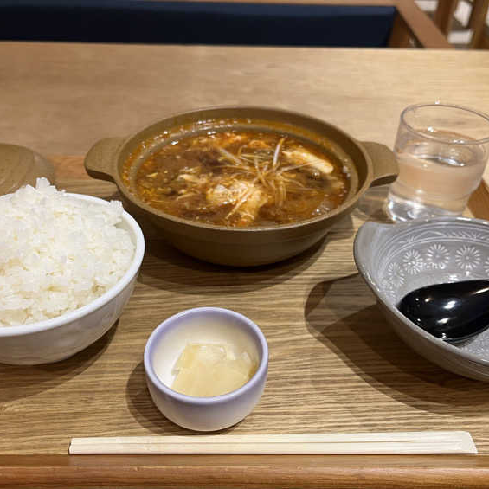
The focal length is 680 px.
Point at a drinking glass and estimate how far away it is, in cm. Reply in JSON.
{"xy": [439, 160], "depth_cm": 49.7}
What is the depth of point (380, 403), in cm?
38.8
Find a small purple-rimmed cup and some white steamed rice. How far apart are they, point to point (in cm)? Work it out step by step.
Small purple-rimmed cup: at (203, 332), depth ≈ 40.5 cm
White steamed rice: at (23, 258), depth ≈ 37.5 cm
Offset in the image plane ≈ 10.8 cm
Depth offset = 40.5 − 37.5 = 3.0 cm
Distance = √(offset in the image plane² + depth offset²) = √(10.8² + 3.0²) = 11.2 cm
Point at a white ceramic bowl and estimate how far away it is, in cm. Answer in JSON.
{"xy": [42, 331], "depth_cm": 35.6}
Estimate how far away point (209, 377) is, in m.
0.372
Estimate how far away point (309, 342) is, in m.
0.424
